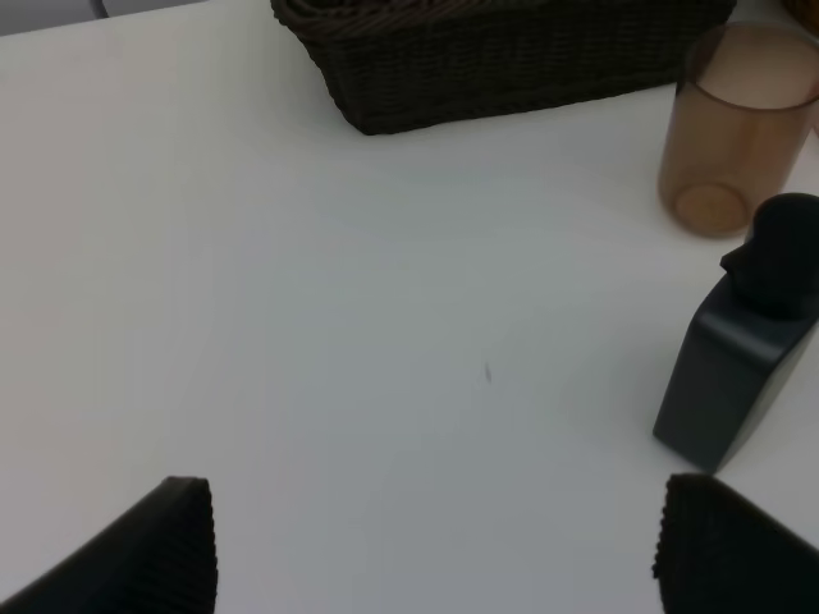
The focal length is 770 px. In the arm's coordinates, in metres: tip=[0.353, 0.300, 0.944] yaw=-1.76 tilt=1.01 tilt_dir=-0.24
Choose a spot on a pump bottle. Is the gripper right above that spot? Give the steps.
Pump bottle: pixel (749, 344)
Where the gripper would land: below the image
Gap right in the image ~ 0.123 m
Gap up in the image ~ 0.101 m
Image right, in the arm's axes = (cos(yaw), sin(yaw)) = (cos(-1.76), sin(-1.76)) = (-0.188, -0.982)
Image up, in the arm's axes = (-sin(yaw), cos(yaw)) = (0.982, -0.188)
Move = gap right * image right + gap up * image up = 0.123 * (-0.188, -0.982) + 0.101 * (0.982, -0.188) = (0.076, -0.140) m
Target = tip + move = (0.353, 0.300) + (0.076, -0.140) = (0.429, 0.160) m
Distance to move = sqrt(0.076**2 + (-0.140)**2) = 0.159 m
Lined up (within 0.02 m)? 0.159 >= 0.02, so no
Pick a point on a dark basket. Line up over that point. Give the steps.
Dark basket: pixel (512, 58)
Where the gripper would land: below the image
Gap right in the image ~ 0.069 m
Gap up in the image ~ 0.339 m
Image right, in the arm's axes = (cos(yaw), sin(yaw)) = (cos(-1.76), sin(-1.76)) = (-0.188, -0.982)
Image up, in the arm's axes = (-sin(yaw), cos(yaw)) = (0.982, -0.188)
Move = gap right * image right + gap up * image up = 0.069 * (-0.188, -0.982) + 0.339 * (0.982, -0.188) = (0.320, -0.131) m
Target = tip + move = (0.353, 0.300) + (0.320, -0.131) = (0.673, 0.169) m
Distance to move = sqrt(0.320**2 + (-0.131)**2) = 0.346 m
Lined up before the move (within 0.02 m)? 0.346 >= 0.02, so no
